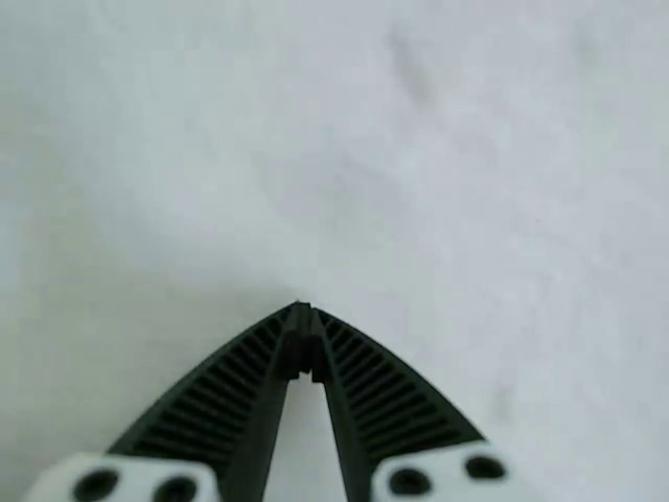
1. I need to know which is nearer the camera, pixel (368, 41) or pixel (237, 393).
pixel (237, 393)
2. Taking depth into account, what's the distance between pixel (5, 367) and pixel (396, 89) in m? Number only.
0.132
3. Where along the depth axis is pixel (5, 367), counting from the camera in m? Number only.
0.131
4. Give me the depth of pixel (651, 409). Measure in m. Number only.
0.129
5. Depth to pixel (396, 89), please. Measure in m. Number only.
0.128
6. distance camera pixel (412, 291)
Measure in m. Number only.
0.129
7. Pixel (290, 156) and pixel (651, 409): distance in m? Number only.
0.121
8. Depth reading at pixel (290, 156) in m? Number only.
0.128
